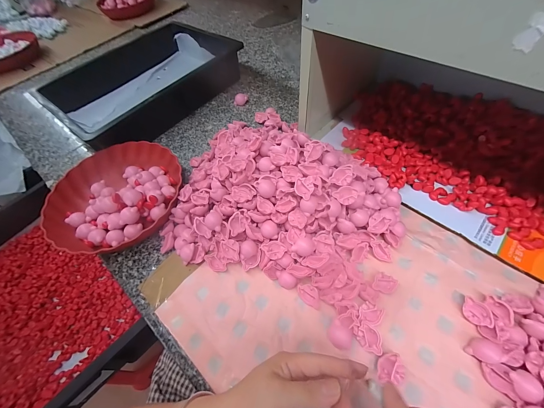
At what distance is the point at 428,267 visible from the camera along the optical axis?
34.3cm

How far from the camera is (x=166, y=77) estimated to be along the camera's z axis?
2.255 ft

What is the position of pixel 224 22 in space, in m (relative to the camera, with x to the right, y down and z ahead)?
(-0.177, -0.678, 0.856)

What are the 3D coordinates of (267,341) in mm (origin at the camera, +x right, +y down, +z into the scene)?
(-6, 184, 307)

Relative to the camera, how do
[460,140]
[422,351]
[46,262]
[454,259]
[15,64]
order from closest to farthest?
1. [422,351]
2. [454,259]
3. [460,140]
4. [46,262]
5. [15,64]

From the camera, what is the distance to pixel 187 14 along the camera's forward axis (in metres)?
0.920

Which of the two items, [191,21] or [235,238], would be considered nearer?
[235,238]

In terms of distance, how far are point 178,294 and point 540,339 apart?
466 millimetres

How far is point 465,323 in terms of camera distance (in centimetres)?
29.9

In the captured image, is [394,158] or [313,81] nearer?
[313,81]

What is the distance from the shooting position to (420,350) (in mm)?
292

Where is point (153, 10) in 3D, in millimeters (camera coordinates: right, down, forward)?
(-506, -825, 977)

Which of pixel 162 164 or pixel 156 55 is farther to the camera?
pixel 156 55

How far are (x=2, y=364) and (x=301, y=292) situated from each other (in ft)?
2.360

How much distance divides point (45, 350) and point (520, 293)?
3.029ft

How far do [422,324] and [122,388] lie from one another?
3.038 feet

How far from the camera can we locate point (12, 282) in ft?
2.027

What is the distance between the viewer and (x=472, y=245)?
352 mm

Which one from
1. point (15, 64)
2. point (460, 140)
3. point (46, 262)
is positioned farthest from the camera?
point (15, 64)

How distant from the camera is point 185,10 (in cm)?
93.8

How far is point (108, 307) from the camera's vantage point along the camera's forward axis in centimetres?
58.1

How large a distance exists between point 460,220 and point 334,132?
0.272 metres

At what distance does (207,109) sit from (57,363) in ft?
2.255
